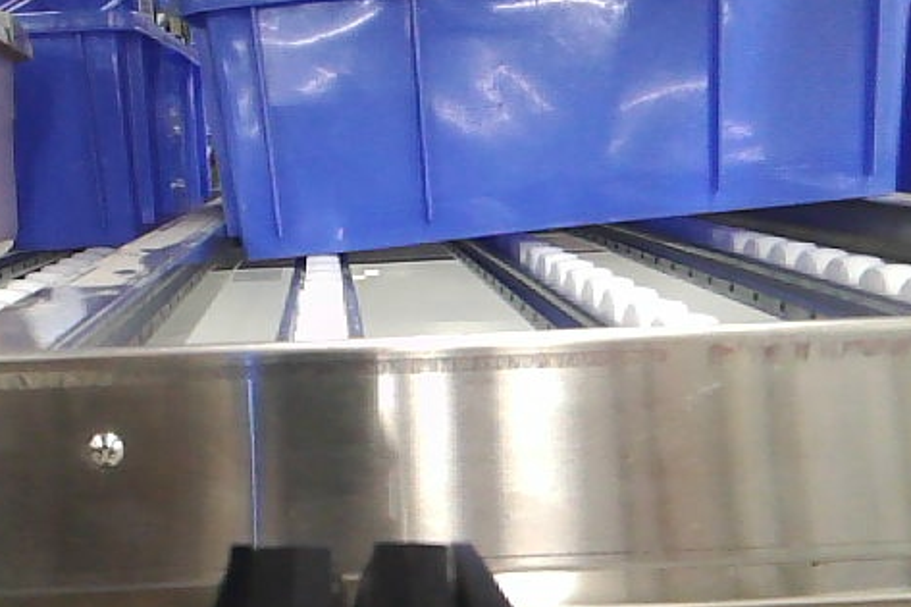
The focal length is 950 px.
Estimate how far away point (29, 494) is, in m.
0.22
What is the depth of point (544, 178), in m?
0.62
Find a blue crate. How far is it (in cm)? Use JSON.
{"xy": [657, 78], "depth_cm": 59.6}
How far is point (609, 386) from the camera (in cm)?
21.9
